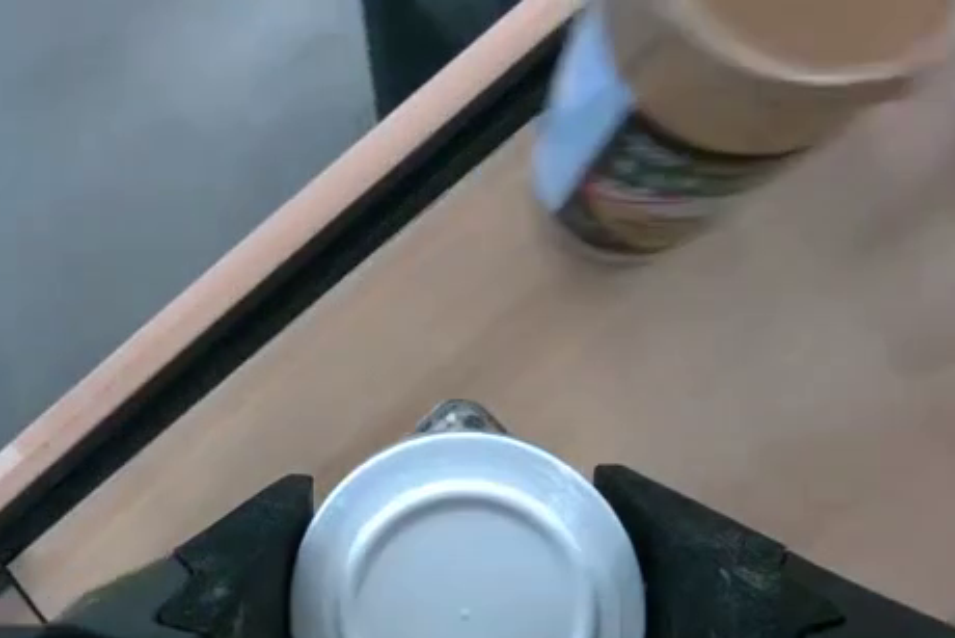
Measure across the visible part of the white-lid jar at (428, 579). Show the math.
Real span: about 4.5 cm
Opposite edges: (291, 579), (642, 579)
Span in the image = 642 - 291 = 351 px
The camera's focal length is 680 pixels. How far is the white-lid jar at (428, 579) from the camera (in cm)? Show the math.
Distance from the camera = focal length * real span / span in the image = 680 * 4.5 / 351 = 8.7 cm
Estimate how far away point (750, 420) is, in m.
0.21
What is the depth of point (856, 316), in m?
0.21
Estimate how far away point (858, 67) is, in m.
0.10
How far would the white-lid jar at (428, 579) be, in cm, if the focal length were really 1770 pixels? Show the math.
Distance from the camera = focal length * real span / span in the image = 1770 * 4.5 / 351 = 22.7 cm
